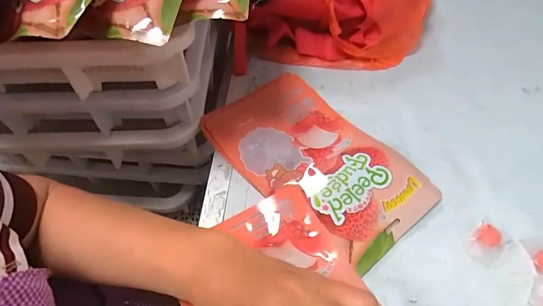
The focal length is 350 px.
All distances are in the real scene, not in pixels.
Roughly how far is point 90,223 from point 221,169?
15.8 centimetres

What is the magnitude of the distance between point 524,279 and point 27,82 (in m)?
0.54

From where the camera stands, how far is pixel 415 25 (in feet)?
1.79

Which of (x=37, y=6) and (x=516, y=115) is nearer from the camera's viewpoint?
(x=37, y=6)

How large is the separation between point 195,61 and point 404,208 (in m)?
0.31

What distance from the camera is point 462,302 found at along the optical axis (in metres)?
0.33

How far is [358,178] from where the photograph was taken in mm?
389

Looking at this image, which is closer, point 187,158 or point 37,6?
point 37,6

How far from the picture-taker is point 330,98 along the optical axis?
49.7 centimetres

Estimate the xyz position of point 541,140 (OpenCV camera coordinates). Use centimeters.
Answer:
(36.2, -1.7, 46.5)

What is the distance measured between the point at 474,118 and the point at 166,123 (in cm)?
41.7

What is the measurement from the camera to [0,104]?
1.181 feet

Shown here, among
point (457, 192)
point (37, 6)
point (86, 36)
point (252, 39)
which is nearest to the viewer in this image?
point (37, 6)

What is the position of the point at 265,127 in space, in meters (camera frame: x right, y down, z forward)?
(-0.007, -0.032, 0.439)

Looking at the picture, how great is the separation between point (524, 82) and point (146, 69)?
0.54 m

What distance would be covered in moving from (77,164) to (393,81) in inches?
19.03

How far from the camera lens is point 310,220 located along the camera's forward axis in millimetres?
360

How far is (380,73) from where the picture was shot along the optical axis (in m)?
0.52

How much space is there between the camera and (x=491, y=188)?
41.4 cm

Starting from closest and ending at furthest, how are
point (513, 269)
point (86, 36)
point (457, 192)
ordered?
point (86, 36) → point (513, 269) → point (457, 192)

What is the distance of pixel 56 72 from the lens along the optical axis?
13.70 inches

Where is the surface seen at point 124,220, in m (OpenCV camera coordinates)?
(-0.124, 0.057, 0.293)

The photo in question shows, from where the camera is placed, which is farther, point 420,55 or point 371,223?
point 420,55
